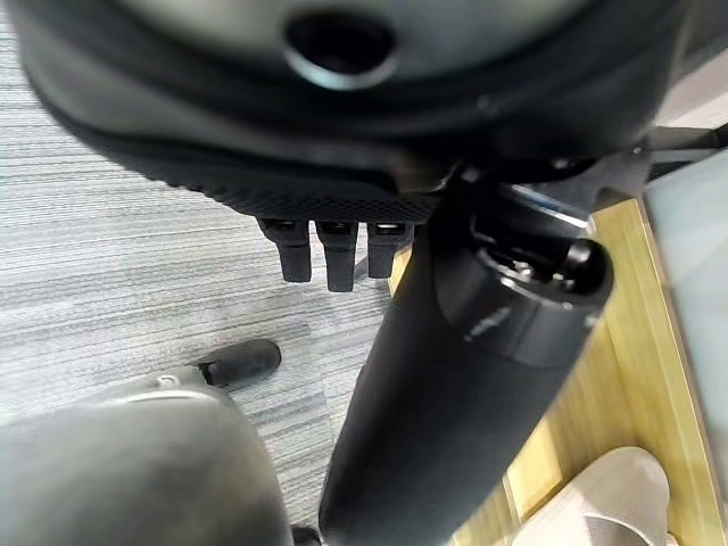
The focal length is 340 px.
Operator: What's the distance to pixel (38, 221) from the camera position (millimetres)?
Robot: 469 mm.
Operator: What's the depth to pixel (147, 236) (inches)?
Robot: 19.7 in.
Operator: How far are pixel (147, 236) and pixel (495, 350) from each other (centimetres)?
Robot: 58.0 cm.
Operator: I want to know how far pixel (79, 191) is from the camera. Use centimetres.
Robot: 48.1 cm.
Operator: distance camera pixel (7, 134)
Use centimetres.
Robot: 45.4 cm.
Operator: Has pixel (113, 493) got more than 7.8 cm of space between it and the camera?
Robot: Yep.
